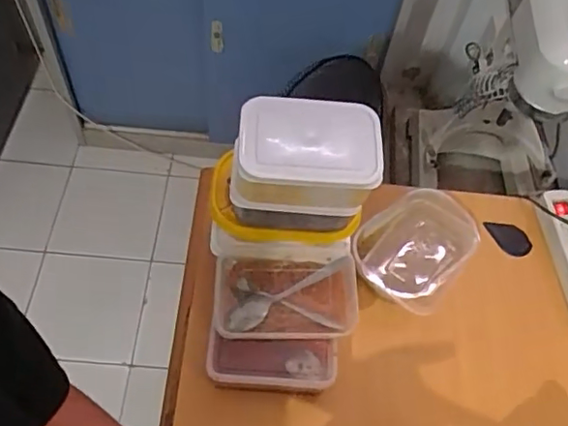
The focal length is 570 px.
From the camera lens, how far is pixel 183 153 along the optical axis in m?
1.70

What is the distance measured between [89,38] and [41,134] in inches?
12.38

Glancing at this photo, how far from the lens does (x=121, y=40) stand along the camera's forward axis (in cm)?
168.6

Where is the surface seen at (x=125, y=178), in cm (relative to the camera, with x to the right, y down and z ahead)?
(-48.2, -10.4, 172.1)

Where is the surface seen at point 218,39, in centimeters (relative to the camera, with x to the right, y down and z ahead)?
(-16.3, -42.9, 140.0)

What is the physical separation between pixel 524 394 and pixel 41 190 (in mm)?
1463

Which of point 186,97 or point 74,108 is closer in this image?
point 74,108

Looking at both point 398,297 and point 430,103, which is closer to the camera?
point 398,297

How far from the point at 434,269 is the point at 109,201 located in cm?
119.6

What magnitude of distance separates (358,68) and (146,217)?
79.7 centimetres

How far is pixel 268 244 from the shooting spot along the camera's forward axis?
735 mm

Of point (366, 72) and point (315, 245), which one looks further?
point (366, 72)

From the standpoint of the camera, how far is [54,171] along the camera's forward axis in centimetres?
169.6

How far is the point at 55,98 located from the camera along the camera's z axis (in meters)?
1.64

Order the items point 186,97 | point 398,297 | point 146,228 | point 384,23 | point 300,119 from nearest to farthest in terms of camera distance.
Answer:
point 300,119
point 398,297
point 384,23
point 146,228
point 186,97

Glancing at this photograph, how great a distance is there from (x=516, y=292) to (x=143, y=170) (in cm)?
119.4

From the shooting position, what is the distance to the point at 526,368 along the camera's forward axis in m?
0.79

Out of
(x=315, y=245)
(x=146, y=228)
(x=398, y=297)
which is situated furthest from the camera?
(x=146, y=228)

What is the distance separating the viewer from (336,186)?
59.8cm

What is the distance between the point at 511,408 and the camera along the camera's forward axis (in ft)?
2.50

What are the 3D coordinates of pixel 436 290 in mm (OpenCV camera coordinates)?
(222, 113, 820)

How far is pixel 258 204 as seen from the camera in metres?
0.64

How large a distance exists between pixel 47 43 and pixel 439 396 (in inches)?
54.40
